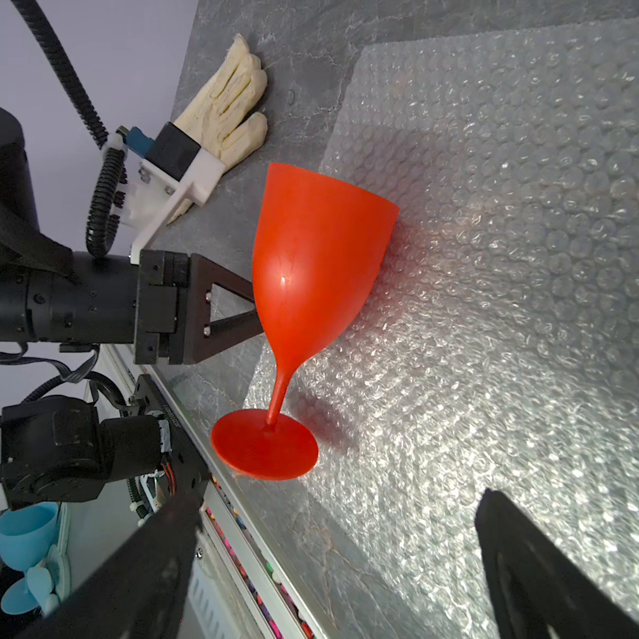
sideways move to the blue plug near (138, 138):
left by 0.131 metres
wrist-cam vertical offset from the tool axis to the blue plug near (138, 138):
up by 0.077 metres
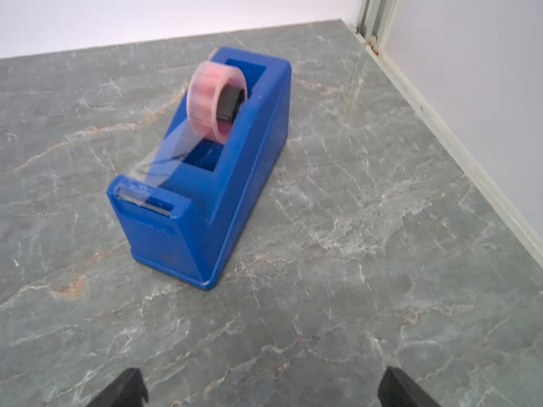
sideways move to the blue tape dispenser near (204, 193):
left by 0.033 metres
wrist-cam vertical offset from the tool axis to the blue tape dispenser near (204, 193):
up by 0.034 metres
